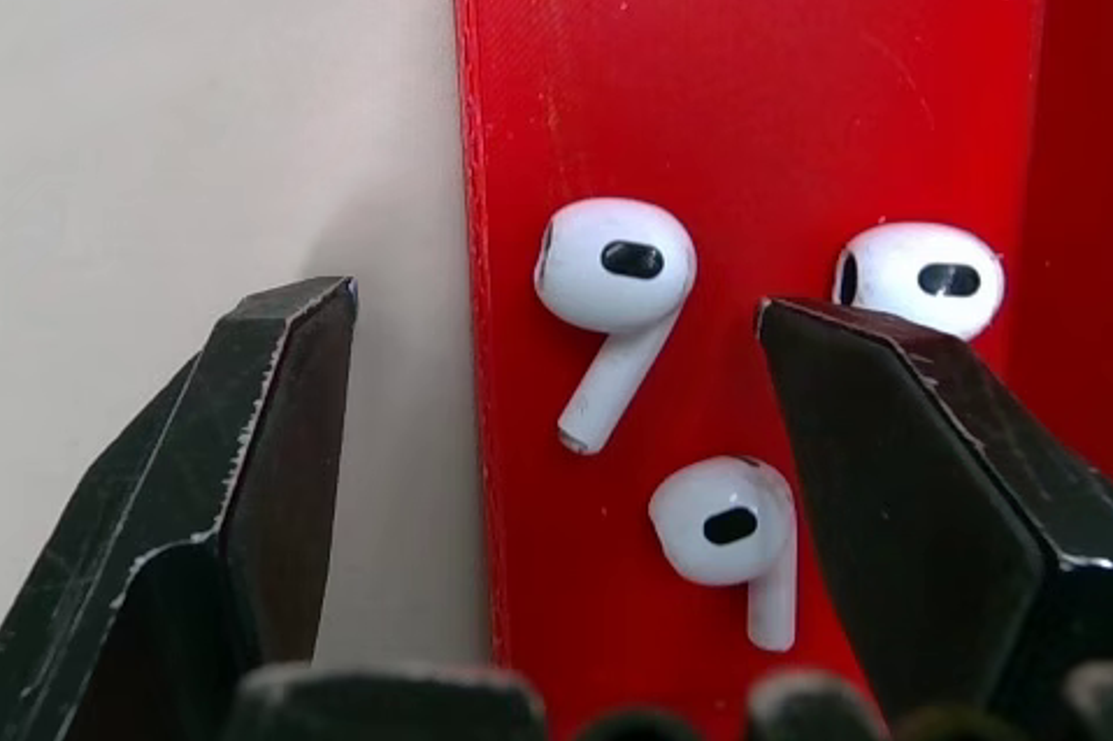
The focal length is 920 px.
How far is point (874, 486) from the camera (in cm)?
7.8
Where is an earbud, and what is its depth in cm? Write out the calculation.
Pixel: (616, 261)
Endpoints: (537, 293), (658, 348)
Apparent span = sqrt((658 - 537)^2 + (348 - 293)^2) = 133 px
Real span: about 1.5 cm
Depth = focal length * real span / apparent span = 920 * 1.5 / 133 = 10.4 cm
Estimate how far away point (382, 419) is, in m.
0.108
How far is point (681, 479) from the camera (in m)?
0.111
